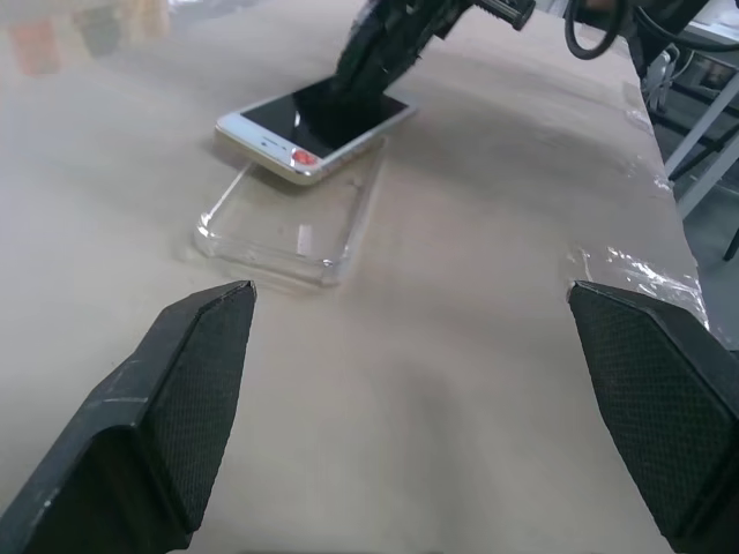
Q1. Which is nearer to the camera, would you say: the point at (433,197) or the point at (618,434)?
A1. point at (618,434)

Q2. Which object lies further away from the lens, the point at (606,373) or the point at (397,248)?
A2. point at (397,248)

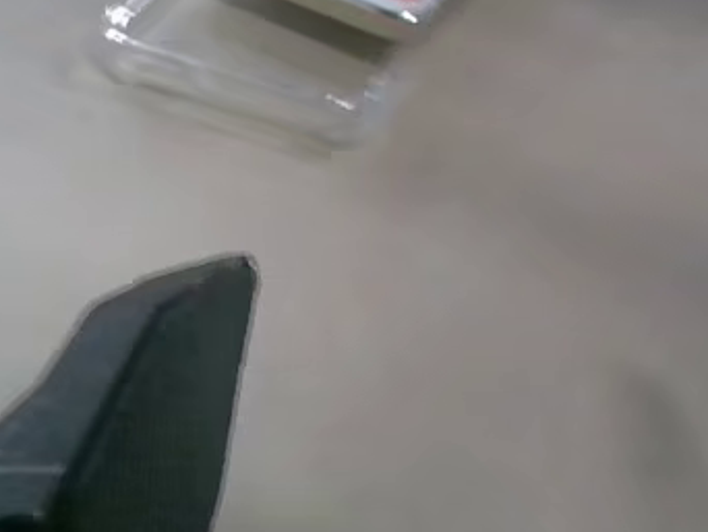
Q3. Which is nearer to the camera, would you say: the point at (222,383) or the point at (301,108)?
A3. point at (222,383)

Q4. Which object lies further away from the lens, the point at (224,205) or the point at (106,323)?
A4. point at (224,205)

